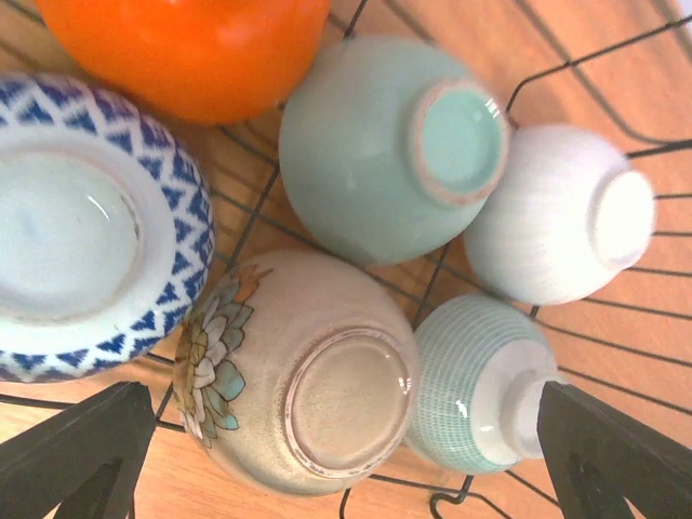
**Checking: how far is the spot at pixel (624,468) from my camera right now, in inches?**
It's roughly 2.6 in from the lens.

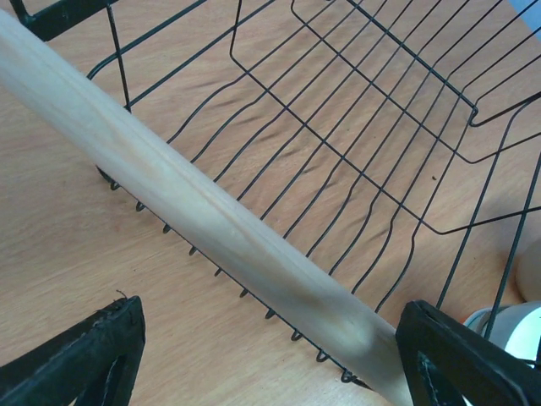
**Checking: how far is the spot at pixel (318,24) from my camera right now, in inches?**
It's roughly 17.1 in from the lens.

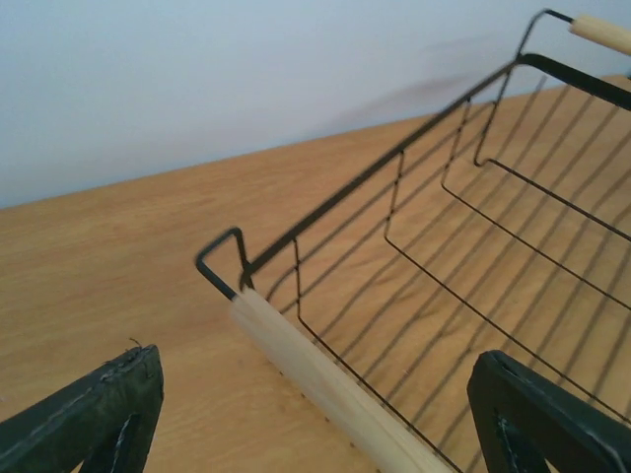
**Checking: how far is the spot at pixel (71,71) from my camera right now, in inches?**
It's roughly 14.6 in from the lens.

